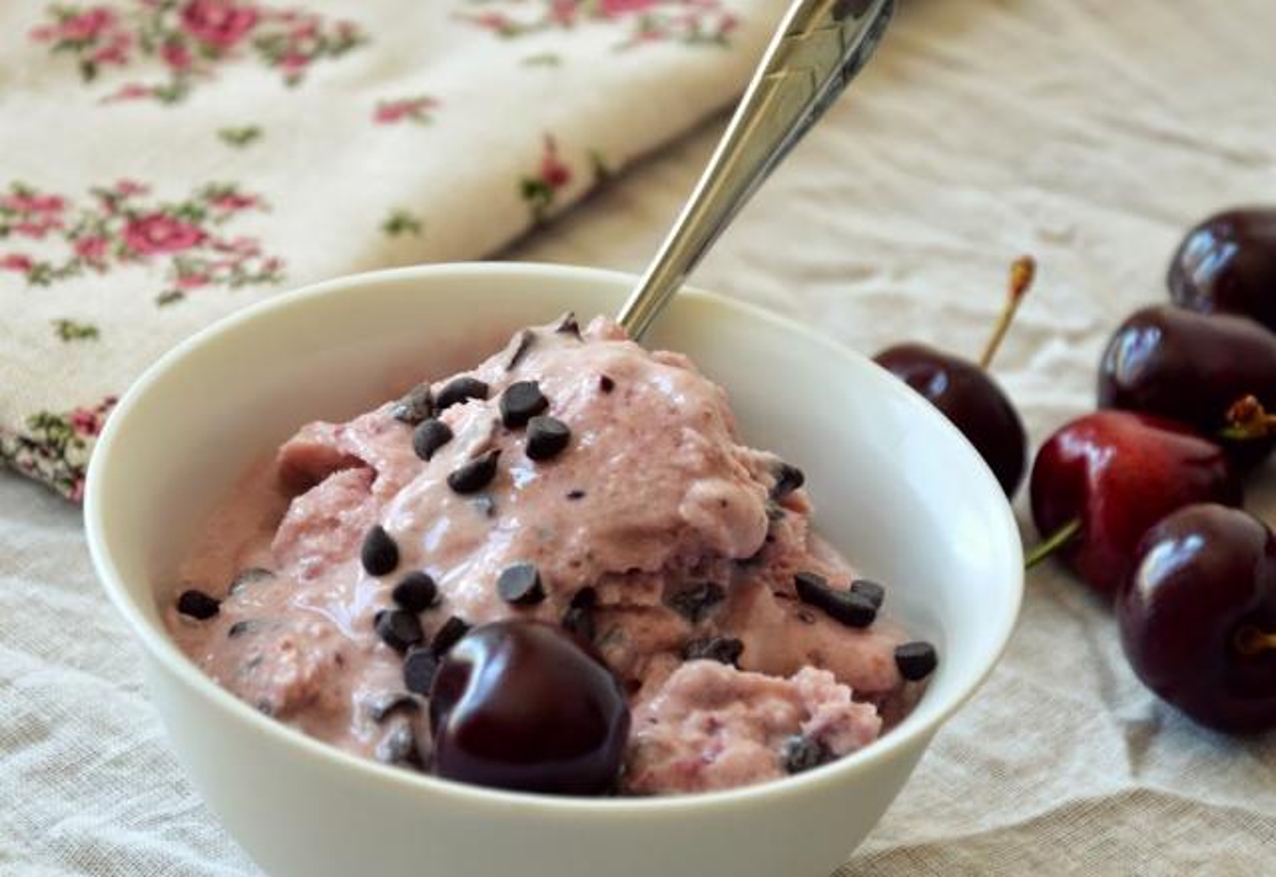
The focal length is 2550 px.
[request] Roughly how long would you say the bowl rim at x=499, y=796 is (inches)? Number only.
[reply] 4.3
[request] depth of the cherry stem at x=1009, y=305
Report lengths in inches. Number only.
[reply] 17.5
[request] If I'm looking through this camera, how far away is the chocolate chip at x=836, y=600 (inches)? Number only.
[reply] 13.4
